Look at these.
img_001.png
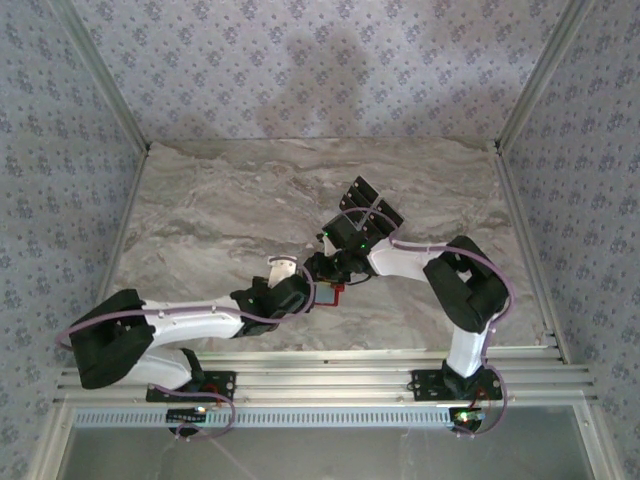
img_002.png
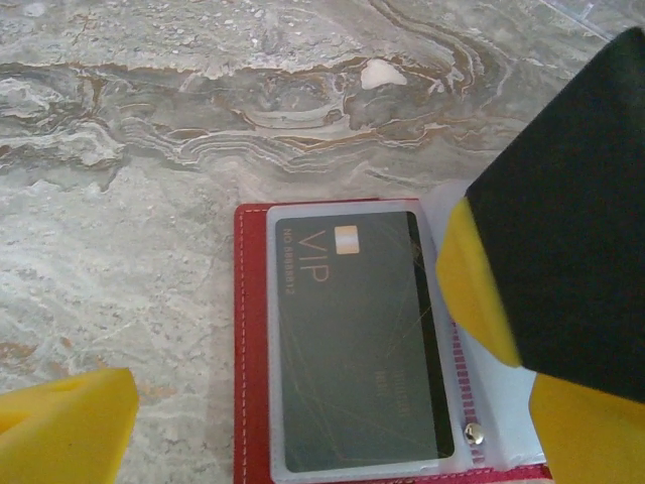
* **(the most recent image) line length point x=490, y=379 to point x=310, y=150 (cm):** 11.4
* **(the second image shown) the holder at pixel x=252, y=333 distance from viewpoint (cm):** 14.3
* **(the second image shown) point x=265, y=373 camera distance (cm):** 13.7
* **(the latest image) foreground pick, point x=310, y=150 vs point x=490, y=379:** point x=490, y=379
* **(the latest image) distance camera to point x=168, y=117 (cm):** 17.9
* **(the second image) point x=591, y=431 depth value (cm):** 7.3
